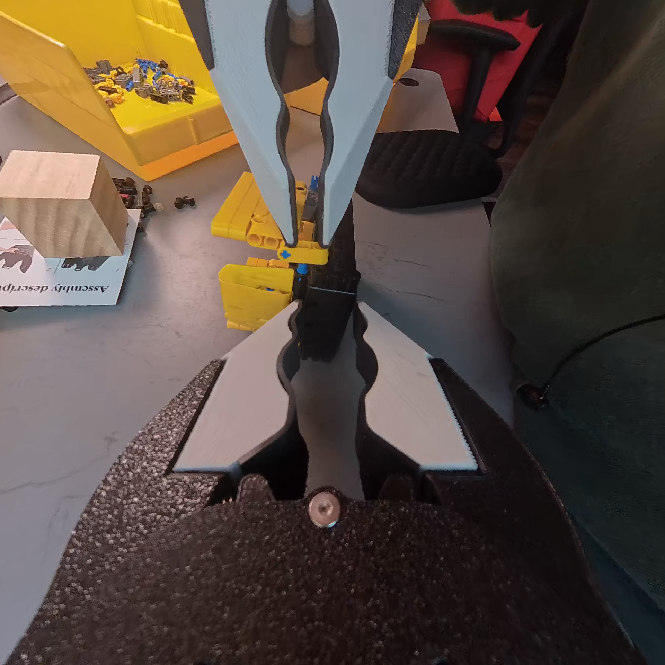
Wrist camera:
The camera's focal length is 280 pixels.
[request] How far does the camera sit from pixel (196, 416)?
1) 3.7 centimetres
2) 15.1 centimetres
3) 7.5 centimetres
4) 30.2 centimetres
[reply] 3
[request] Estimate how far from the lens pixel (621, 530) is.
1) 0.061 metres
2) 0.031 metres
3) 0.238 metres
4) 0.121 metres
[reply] 4
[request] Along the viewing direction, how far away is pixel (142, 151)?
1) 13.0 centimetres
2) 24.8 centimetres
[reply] 2
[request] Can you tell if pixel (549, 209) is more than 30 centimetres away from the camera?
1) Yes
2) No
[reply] 2
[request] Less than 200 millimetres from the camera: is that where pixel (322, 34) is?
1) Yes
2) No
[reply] 1
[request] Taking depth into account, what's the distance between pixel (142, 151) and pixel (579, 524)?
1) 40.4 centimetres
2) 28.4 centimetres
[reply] 1
